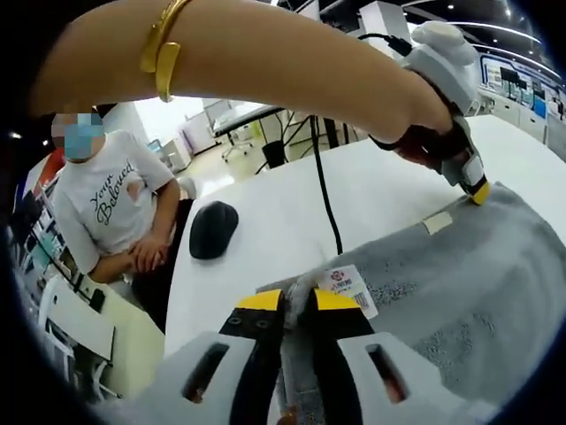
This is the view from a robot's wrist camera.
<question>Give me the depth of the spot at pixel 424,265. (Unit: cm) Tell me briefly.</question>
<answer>Close to 12.7 cm.</answer>
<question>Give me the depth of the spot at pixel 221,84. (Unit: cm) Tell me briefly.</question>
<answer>About 6.8 cm.</answer>
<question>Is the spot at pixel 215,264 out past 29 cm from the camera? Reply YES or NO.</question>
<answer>NO.</answer>
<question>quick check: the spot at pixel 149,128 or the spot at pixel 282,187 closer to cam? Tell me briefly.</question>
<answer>Pretty sure it's the spot at pixel 282,187.</answer>
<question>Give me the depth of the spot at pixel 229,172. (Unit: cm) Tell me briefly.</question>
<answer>Roughly 255.5 cm from the viewpoint.</answer>
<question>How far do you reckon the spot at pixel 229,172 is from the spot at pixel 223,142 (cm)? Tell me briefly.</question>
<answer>Just about 182.5 cm.</answer>
